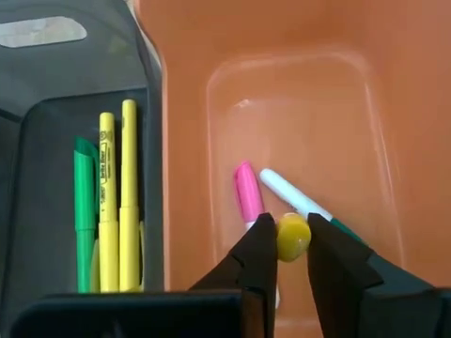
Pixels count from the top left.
> farther from the fingertips — the grey bin near [40, 113] or the orange bin near [426, 142]?
A. the orange bin
B. the grey bin
B
> Toward which side of the frame must the pink marker near [248, 192] be moved to get to the orange bin near [426, 142]? Pick left or right.
A. right
B. left
A
> The yellow marker near [293, 236] stays put while the orange bin near [426, 142] is moved to it. Is that move closer to the camera or farther from the camera?
A. farther
B. closer
B
> Seen from the wrist camera, is moving the grey bin near [40, 113] toward the yellow marker near [293, 236] a move to the right or to the left?
A. left
B. right
B
> To put the white-and-green marker near [296, 199] where the grey bin near [40, 113] is, should it go right or left in the photo?
A. left
B. right
A
> If the gripper picked up the white-and-green marker near [296, 199], would it bring it closer to the camera or farther from the camera to place it at the yellow marker near [293, 236]?
A. farther
B. closer
B
